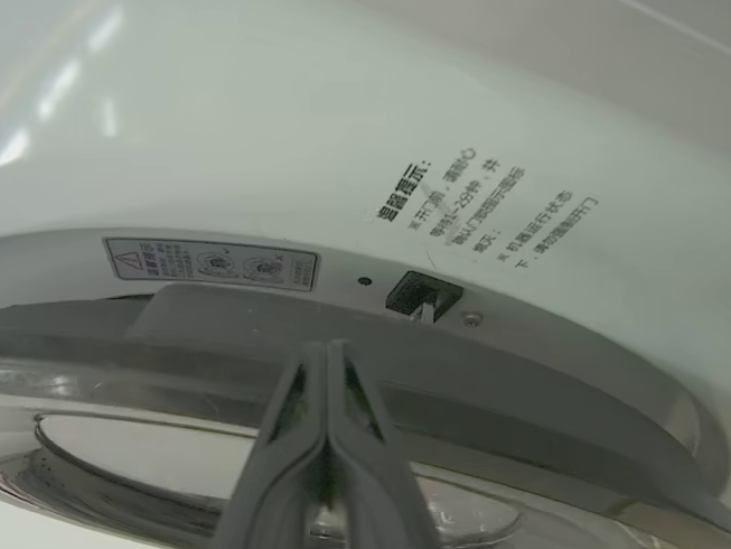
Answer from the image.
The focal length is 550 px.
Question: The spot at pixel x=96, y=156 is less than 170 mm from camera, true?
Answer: Yes.

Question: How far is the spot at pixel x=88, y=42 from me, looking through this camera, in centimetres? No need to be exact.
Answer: 11

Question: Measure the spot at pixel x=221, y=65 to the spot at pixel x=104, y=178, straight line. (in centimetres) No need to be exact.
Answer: 4

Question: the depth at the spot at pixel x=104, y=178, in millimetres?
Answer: 130

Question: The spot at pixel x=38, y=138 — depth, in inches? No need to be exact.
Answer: 5

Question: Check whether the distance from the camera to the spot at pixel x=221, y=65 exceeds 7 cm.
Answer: Yes.

